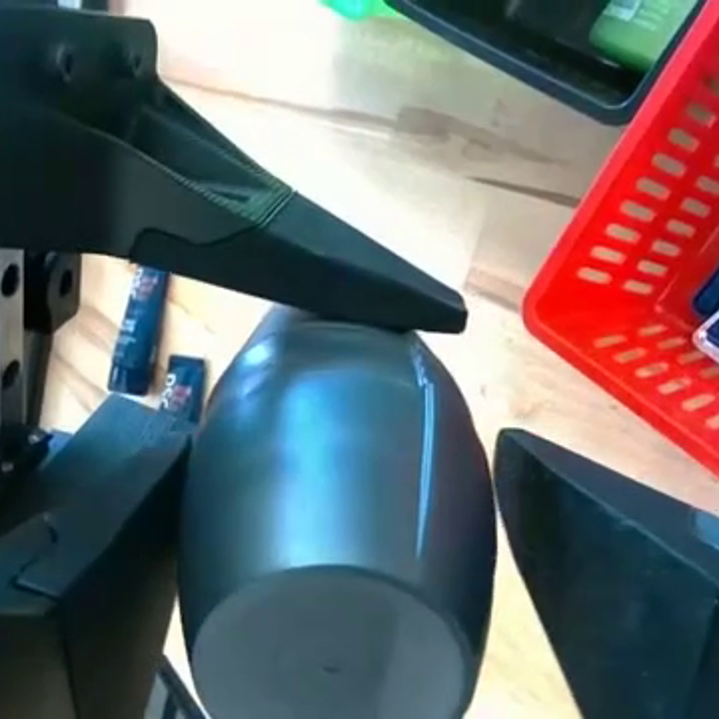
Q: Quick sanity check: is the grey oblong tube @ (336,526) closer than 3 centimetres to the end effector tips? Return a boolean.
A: False
